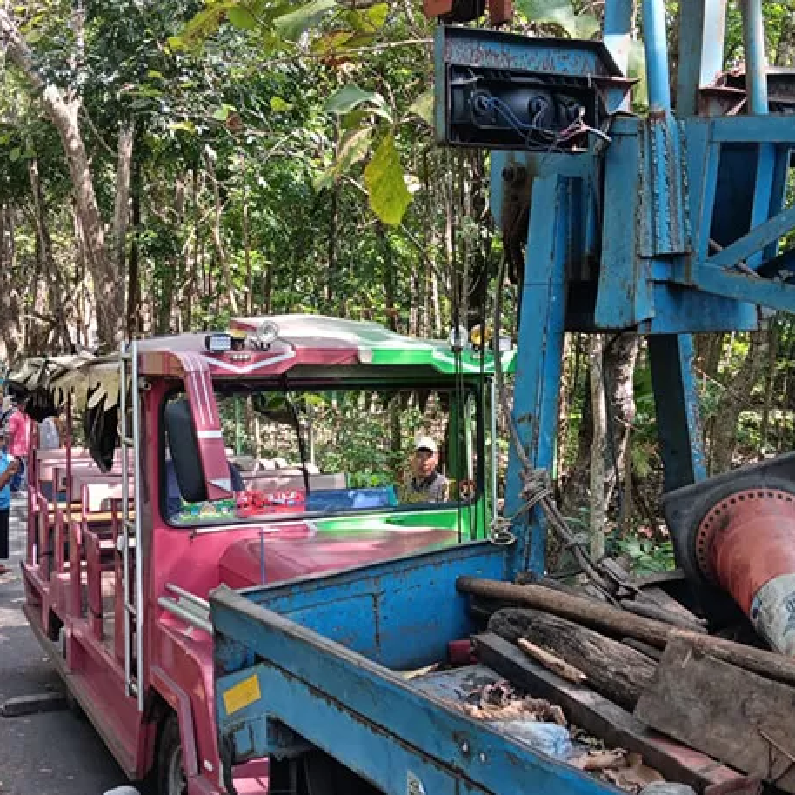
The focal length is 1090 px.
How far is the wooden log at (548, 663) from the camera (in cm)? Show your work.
Opposite edges: (517, 639), (584, 682)
Real span ≈ 21.8 cm
Span in the image = √((584 − 517)² + (682 − 639)²) = 80 px
Depth = focal length × real span / span in the image = 1090 × 21.8 / 80 = 297.0 cm
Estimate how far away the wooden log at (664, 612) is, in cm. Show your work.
Opposite edges: (620, 600), (706, 628)
Real span ≈ 26.2 cm
Span in the image = √((706 − 620)² + (628 − 600)²) = 90 px
Depth = focal length × real span / span in the image = 1090 × 26.2 / 90 = 317.3 cm
